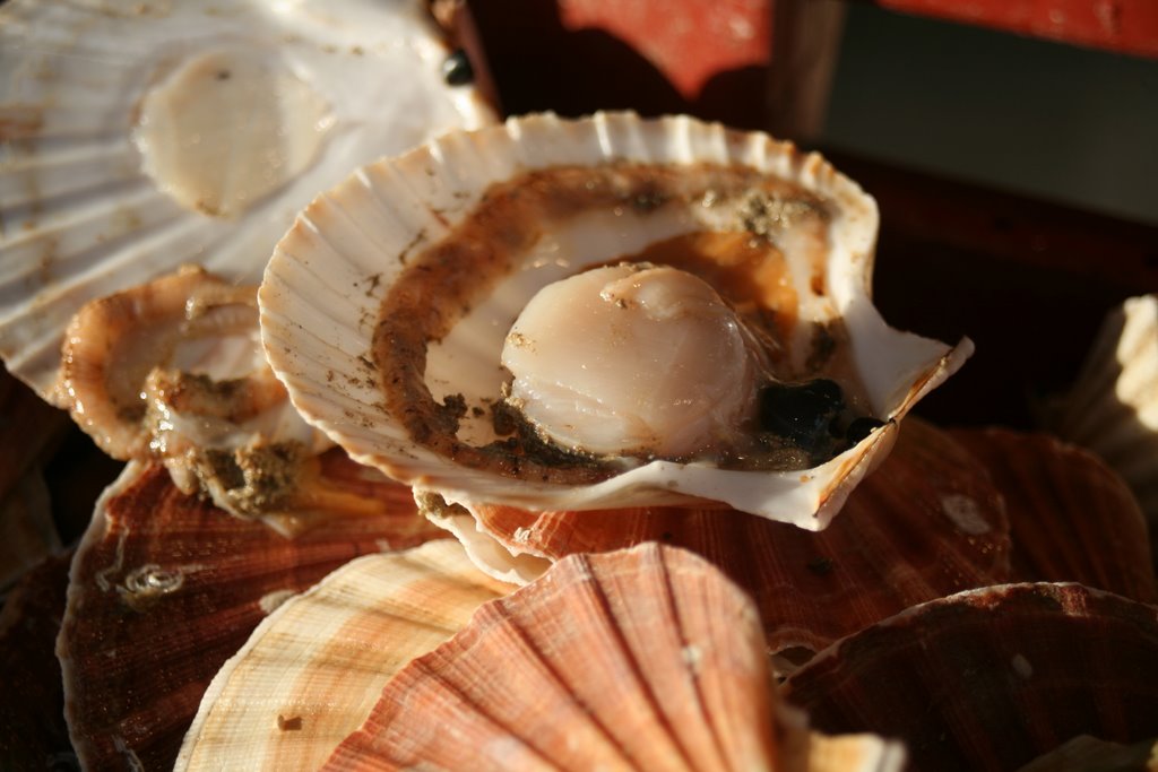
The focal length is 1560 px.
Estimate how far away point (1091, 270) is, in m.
0.31
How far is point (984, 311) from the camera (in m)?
0.32
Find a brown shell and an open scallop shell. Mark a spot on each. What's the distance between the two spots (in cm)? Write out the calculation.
Brown shell: pixel (826, 567), depth ≈ 25.4 cm
Open scallop shell: pixel (536, 252), depth ≈ 27.2 cm
Offset across the image ≈ 7.1 cm
Depth offset = 27.2 − 25.4 = 1.8 cm
Total distance = √(offset across the image² + depth offset²) = √(7.1² + 1.8²) = 7.3 cm
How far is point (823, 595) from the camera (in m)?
0.25
